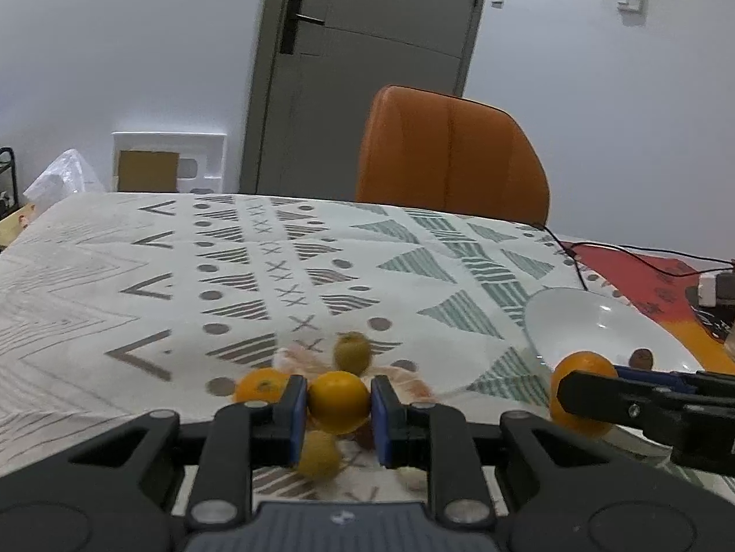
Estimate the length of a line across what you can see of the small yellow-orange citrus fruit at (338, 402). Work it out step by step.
Actual size ≈ 2.2 cm
Endpoints: (337, 370), (340, 435)
Size in pixels = sqrt((340 - 337)^2 + (435 - 370)^2) = 65 px
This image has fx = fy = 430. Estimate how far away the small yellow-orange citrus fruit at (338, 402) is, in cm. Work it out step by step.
Distance from the camera = focal length * actual size / size in pixels = 430 * 2.2 / 65 = 14.6 cm
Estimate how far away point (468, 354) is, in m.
0.323
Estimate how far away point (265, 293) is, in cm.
34.5
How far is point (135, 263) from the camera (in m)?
0.351
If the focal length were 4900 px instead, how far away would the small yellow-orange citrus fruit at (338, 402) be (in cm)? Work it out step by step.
Distance from the camera = focal length * actual size / size in pixels = 4900 * 2.2 / 65 = 165.8 cm
